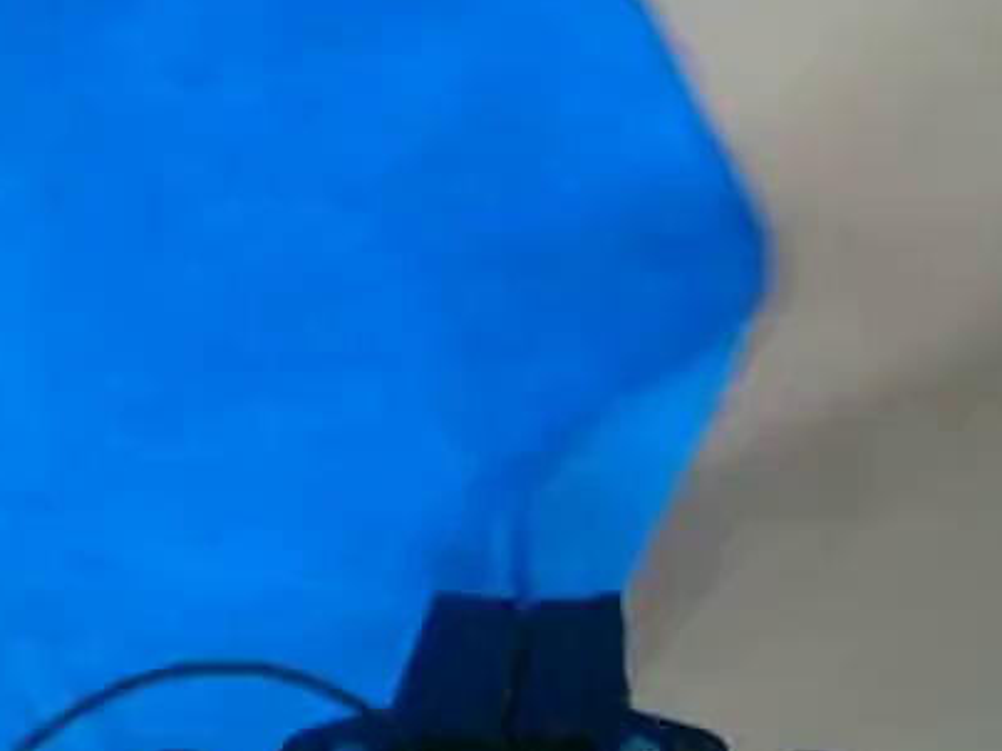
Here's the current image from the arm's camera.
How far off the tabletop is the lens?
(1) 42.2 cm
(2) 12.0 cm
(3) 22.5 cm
(3) 22.5 cm
